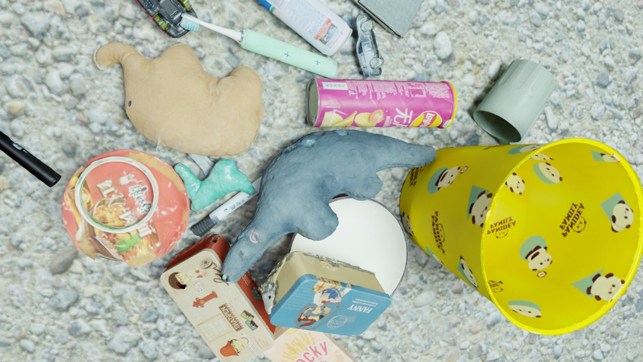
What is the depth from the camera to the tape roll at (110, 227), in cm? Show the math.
Opposite edges: (74, 194), (158, 194)
Physical span parallel to the image plane ≈ 9.4 cm
Span in the image = 158 - 74 = 84 px
Focal length ≈ 460 px
Distance from the camera = focal length · physical span / span in the image = 460 · 9.4 / 84 = 51.5 cm
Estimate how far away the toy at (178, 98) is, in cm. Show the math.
Opposite edges: (93, 61), (262, 118)
Physical span parallel to the image plane ≈ 23.0 cm
Span in the image = √((262 - 93)² + (118 - 61)²) = 178 px
Distance from the camera = focal length · physical span / span in the image = 460 · 23.0 / 178 = 59.4 cm
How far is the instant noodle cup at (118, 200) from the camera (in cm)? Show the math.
Opposite edges: (62, 207), (190, 207)
Physical span parallel to the image plane ≈ 16.0 cm
Span in the image = 190 - 62 = 128 px
Distance from the camera = focal length · physical span / span in the image = 460 · 16.0 / 128 = 57.5 cm
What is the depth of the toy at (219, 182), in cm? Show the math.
Opposite edges: (186, 193), (245, 175)
Physical span parallel to the image plane ≈ 8.5 cm
Span in the image = √((245 - 186)² + (193 - 175)²) = 62 px
Distance from the camera = focal length · physical span / span in the image = 460 · 8.5 / 62 = 63.1 cm
